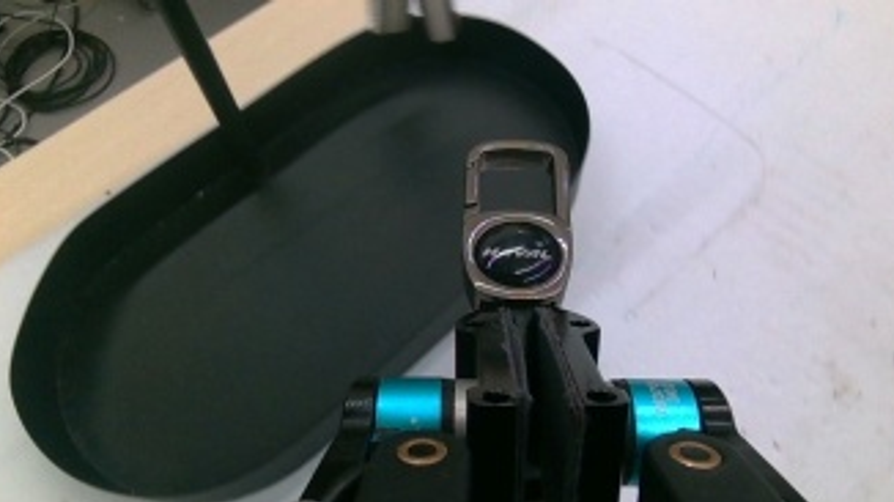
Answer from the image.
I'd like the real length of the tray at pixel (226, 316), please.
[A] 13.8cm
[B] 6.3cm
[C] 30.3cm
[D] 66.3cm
[C] 30.3cm
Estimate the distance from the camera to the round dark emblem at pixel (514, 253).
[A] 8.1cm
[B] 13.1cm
[B] 13.1cm
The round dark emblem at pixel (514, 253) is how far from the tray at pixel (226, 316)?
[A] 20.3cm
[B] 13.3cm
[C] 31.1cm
[A] 20.3cm
